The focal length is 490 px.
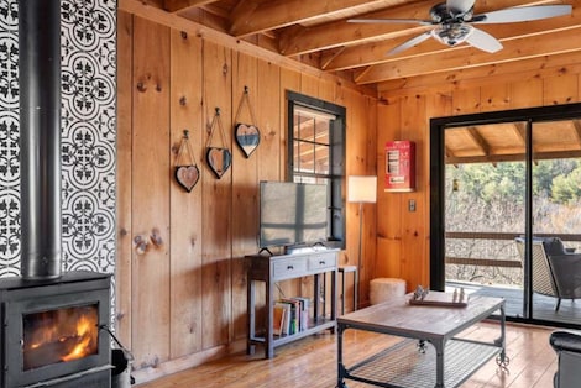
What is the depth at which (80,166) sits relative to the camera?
306 centimetres

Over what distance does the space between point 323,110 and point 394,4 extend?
4.63ft

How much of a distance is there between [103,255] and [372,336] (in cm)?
259

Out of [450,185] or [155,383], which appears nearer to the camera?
[155,383]

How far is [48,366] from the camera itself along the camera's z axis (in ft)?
7.92

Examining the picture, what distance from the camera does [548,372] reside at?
344 centimetres

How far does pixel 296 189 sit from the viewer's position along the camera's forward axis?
4.30 metres

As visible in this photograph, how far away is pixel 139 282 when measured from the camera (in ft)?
11.1

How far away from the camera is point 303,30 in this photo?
4525mm

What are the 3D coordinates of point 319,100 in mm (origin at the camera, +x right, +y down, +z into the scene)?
(303, -952, 5085)

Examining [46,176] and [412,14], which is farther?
[412,14]

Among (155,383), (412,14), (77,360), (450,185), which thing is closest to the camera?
(77,360)

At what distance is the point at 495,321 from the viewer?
16.3ft

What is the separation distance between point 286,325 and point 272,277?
0.50m

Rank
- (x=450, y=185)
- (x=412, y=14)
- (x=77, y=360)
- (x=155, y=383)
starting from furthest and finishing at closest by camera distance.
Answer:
(x=450, y=185)
(x=412, y=14)
(x=155, y=383)
(x=77, y=360)

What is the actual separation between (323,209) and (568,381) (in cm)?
273

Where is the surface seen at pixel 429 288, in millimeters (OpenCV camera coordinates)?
(1618, 1099, 5578)

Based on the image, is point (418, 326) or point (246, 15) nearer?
point (418, 326)

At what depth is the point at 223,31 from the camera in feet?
13.3

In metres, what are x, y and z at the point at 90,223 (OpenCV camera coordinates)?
(-1.22, 0.18, 3.08)

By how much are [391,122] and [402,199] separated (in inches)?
37.2

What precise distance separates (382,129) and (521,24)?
2.21 meters

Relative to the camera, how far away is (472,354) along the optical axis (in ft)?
12.0
